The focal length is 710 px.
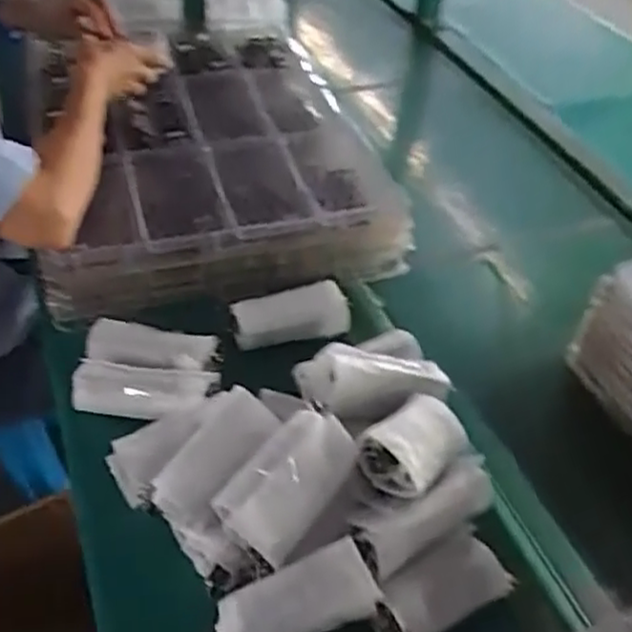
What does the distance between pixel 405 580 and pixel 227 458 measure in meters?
0.162

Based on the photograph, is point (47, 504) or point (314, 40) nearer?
point (47, 504)

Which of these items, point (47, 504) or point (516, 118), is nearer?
point (47, 504)

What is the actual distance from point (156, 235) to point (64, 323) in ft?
0.432

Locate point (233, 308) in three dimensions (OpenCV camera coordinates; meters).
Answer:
(-0.086, -0.007, 0.734)

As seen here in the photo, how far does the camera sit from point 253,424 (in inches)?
22.53

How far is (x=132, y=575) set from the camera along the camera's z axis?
627mm

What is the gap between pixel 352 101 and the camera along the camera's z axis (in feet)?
3.834

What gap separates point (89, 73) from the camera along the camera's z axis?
2.694 feet

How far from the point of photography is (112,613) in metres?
0.624

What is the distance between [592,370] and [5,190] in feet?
1.999

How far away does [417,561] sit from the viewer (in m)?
0.541

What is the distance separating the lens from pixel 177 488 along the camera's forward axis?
545mm

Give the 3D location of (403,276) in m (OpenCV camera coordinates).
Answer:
(0.106, -0.048, 0.864)

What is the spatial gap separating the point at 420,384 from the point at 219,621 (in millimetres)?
262

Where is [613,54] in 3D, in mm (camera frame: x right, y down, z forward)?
(525, -462, 1274)

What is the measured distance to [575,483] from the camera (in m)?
0.913

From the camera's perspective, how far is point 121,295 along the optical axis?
28.92 inches

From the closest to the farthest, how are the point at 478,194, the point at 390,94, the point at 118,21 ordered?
the point at 118,21, the point at 390,94, the point at 478,194

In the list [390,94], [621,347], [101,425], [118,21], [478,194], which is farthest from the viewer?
[478,194]

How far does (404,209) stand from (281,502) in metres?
0.401

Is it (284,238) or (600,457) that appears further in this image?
(600,457)

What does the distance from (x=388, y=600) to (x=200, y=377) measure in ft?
0.853
